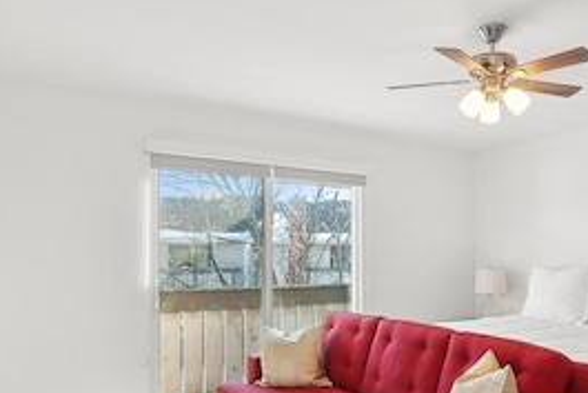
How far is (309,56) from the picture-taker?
320 centimetres

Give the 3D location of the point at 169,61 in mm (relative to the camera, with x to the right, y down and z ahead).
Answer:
(-643, -735, 3406)

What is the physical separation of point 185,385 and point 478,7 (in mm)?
3382

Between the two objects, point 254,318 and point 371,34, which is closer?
point 371,34

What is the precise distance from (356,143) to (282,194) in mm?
819

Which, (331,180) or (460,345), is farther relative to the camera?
(331,180)

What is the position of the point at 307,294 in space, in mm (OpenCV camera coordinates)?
(155, 858, 4773)

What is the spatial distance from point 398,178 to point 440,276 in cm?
109

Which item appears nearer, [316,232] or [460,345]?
[460,345]

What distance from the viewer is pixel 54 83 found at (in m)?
3.92

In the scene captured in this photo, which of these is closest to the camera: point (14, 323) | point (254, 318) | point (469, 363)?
point (469, 363)

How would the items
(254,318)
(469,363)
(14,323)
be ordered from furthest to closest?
(254,318) → (14,323) → (469,363)

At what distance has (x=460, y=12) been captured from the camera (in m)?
2.50

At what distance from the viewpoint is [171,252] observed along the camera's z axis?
4283 mm

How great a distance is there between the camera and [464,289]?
5.50m

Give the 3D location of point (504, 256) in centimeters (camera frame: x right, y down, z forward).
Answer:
(212, 60, 519)

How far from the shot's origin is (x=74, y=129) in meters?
3.97

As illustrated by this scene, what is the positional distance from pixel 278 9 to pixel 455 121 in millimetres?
2245

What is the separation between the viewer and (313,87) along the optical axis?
12.3ft

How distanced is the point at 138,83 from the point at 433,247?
3.01 metres

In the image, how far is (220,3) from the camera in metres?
2.64

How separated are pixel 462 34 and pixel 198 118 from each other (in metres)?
2.20

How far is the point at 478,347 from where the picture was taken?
7.98 feet
